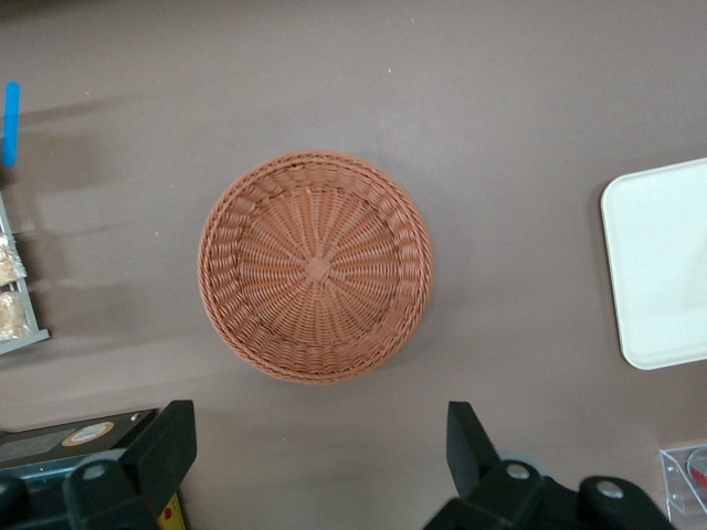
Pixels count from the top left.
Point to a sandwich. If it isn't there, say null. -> null
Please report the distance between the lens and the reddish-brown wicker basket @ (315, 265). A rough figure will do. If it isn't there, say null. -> Approx. 58 centimetres
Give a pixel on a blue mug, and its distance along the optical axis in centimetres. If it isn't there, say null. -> null
